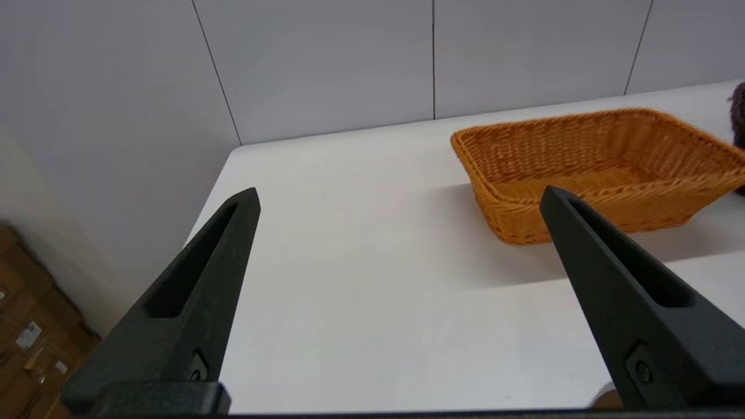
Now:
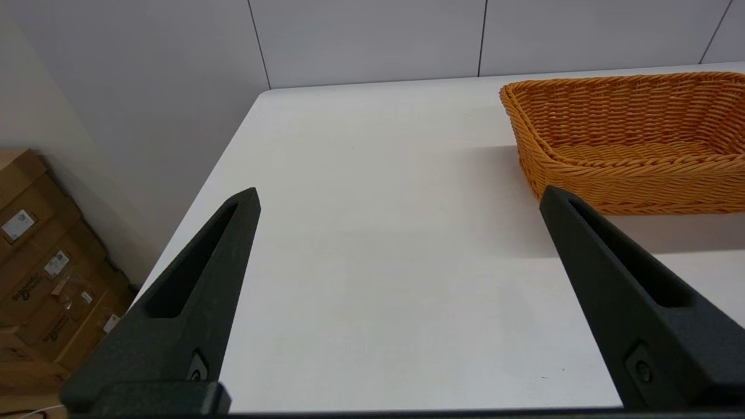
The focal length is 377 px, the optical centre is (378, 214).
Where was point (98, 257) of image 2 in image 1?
[72, 323]
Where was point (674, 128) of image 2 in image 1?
[604, 158]
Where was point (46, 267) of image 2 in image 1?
[18, 341]
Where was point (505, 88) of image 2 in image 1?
[455, 136]
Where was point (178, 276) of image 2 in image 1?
on the gripper
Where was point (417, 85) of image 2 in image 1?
[379, 132]
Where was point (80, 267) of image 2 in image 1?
[54, 336]
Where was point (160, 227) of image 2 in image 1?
[138, 286]
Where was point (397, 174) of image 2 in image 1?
[366, 220]
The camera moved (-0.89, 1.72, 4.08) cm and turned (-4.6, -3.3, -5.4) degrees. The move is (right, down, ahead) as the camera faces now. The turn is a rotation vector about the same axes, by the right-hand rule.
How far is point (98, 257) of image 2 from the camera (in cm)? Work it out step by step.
Same point in image 1: (72, 323)
Lens distortion: small
Without the rotation = (72, 323) rotated by (4.6, 3.3, 5.4) degrees = (104, 261)
Shift in x = 104 - 98 = 6 px, too small to triangulate
Depth by eye ≈ 114.5 cm
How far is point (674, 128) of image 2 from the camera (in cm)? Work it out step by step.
Same point in image 1: (604, 158)
Lens distortion: small
Without the rotation = (604, 158) rotated by (4.6, 3.3, 5.4) degrees = (644, 148)
Shift in x = 644 - 674 = -30 px
Pixels from centre = 644 - 378 = 266 px
Depth = (focal length * move right - pixels from centre * move ahead) / shift = (377 * (-0.89) - 266 * 4.08) / (-30) = (-335.53 - 1085.28) / (-30) = -1420.81 / (-30) = 47.4 cm
